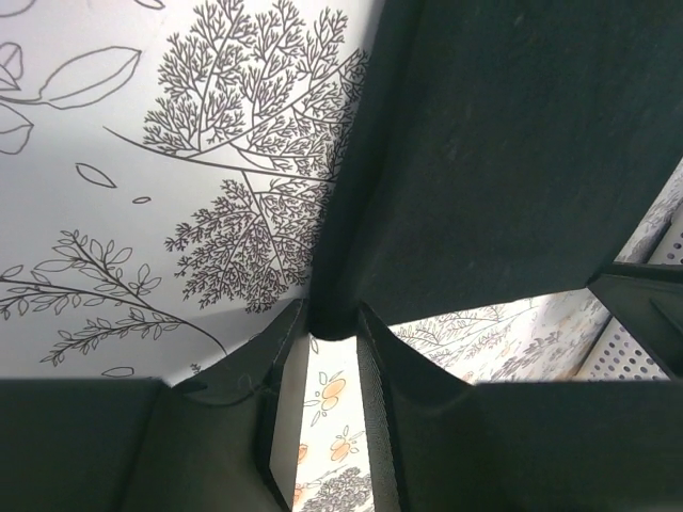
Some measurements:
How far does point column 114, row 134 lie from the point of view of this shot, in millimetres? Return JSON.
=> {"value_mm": 89}
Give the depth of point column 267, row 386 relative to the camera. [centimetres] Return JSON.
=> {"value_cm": 7.9}
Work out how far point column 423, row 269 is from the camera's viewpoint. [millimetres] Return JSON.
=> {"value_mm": 172}
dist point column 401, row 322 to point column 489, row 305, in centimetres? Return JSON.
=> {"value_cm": 7.2}
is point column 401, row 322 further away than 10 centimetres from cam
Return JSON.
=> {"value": true}
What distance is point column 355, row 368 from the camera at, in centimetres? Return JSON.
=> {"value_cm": 19.6}
